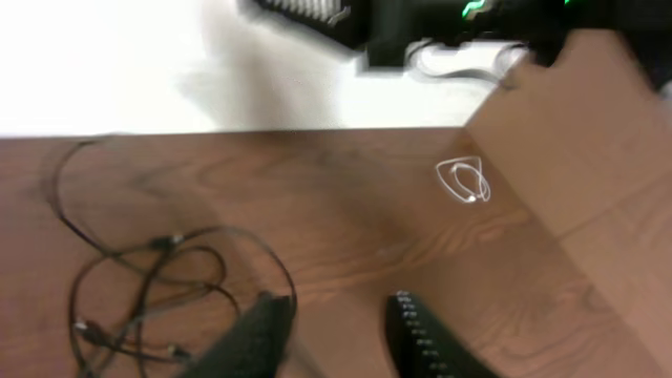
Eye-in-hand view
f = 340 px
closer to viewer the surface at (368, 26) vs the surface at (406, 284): surface at (368, 26)
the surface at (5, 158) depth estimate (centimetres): 45
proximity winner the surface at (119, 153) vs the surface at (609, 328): surface at (119, 153)
